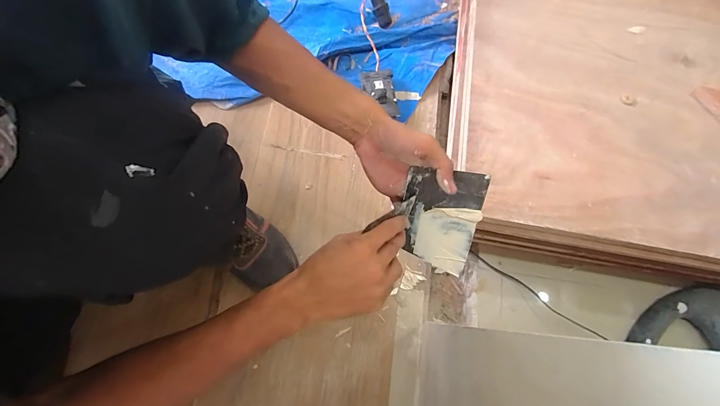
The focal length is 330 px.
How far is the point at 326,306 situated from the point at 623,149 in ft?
1.952

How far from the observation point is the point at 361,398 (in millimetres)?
574

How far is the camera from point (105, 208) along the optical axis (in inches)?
7.09

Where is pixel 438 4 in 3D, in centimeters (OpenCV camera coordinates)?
(20.3, -51.2, 86.1)

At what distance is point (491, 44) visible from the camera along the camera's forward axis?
642 mm

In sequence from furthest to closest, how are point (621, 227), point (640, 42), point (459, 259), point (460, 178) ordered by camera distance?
point (640, 42) → point (621, 227) → point (459, 259) → point (460, 178)

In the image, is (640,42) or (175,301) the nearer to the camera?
(175,301)

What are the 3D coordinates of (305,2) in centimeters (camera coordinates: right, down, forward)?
(-13.2, -48.9, 81.0)

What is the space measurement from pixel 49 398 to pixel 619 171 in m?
0.791

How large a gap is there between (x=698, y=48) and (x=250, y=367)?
42.14 inches

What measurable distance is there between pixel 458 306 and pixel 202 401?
496 millimetres

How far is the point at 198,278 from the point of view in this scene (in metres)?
0.629

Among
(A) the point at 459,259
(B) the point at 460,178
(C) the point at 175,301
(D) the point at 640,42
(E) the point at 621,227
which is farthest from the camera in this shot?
(D) the point at 640,42

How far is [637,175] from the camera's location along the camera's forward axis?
57.1 cm

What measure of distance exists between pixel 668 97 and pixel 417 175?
0.595 meters

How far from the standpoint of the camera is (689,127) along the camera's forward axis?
607mm

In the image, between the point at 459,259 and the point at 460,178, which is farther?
the point at 459,259

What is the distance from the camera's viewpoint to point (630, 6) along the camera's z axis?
2.323ft

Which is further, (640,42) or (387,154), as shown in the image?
(640,42)

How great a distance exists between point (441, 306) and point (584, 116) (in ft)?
1.462

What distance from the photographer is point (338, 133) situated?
1.318ft

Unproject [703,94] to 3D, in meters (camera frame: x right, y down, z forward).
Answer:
(0.653, -0.207, 0.632)

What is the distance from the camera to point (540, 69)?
2.076 feet
